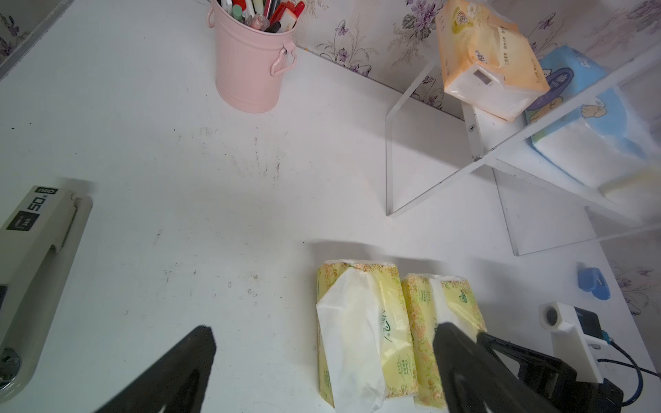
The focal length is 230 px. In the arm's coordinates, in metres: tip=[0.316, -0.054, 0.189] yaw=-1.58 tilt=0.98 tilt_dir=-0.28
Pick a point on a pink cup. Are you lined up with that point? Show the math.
Pink cup: at (253, 52)
Going straight down, the gripper lands at: (264, 329)
Gap right in the picture ≈ -0.056 m
Gap up in the picture ≈ 0.265 m
Picture right, in the arm's axes = (cos(yaw), sin(yaw)) = (cos(-1.58), sin(-1.58)) = (-0.009, -1.000)
Picture up, in the arm's axes = (-sin(yaw), cos(yaw)) = (1.000, -0.009)
Move = gap right × picture right + gap up × picture up = -0.056 × (-0.009, -1.000) + 0.265 × (1.000, -0.009) = (0.266, 0.054) m
Target = tip + move = (0.316, -0.054) + (0.266, 0.054) = (0.582, 0.000) m
Length of the move = √(0.266² + 0.054²) = 0.271 m
Lined up (within 0.02 m)? 0.271 ≥ 0.02, so no
